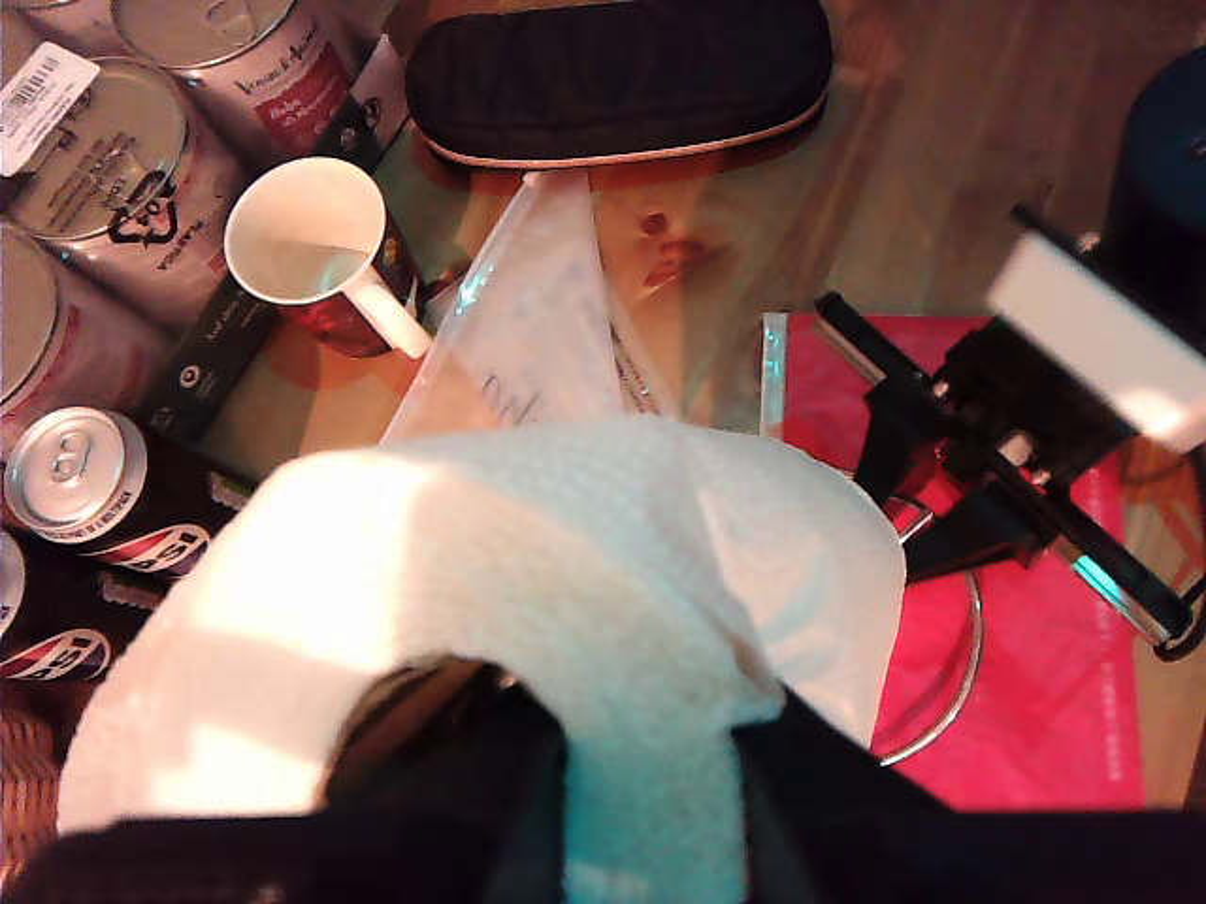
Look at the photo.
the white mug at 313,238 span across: 3 in
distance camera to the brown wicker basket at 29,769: 16 in
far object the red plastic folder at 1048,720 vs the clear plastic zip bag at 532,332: The clear plastic zip bag
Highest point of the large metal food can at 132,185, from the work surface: 5 in
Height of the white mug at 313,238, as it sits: 3 in
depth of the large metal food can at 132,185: 16 in
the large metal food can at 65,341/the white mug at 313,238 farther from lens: The white mug
